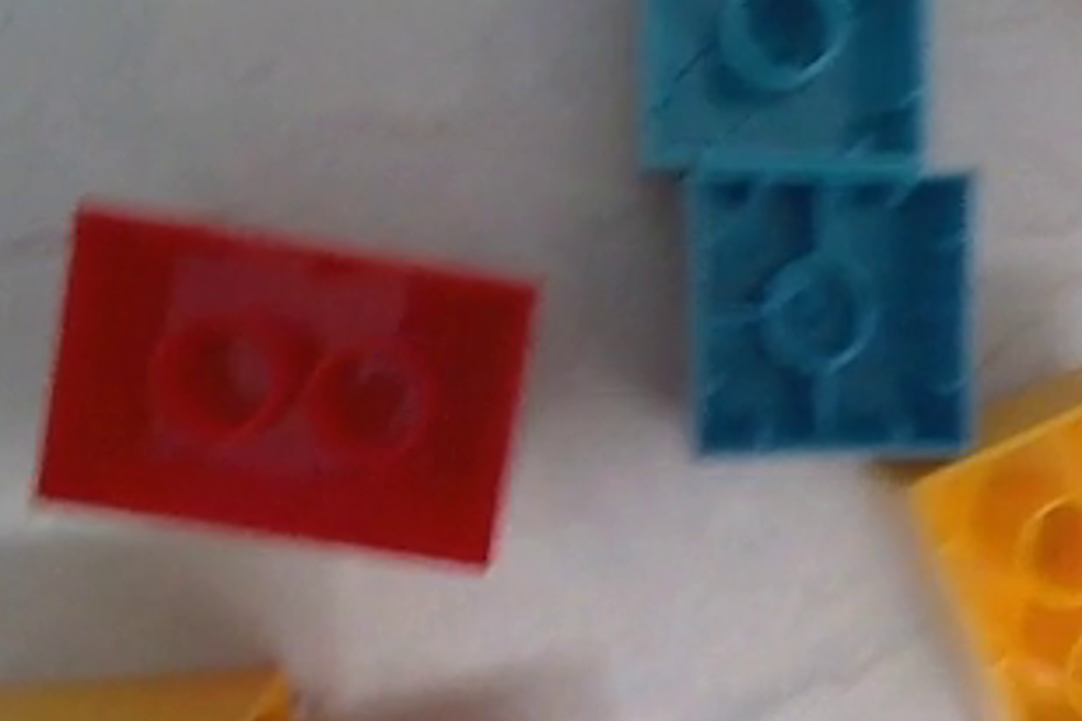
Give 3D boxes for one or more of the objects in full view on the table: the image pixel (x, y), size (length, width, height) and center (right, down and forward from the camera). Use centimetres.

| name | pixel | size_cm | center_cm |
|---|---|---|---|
| blue toy brick | [828, 313] | [3.1, 3.1, 2.0] | [3.3, -0.6, 16.2] |

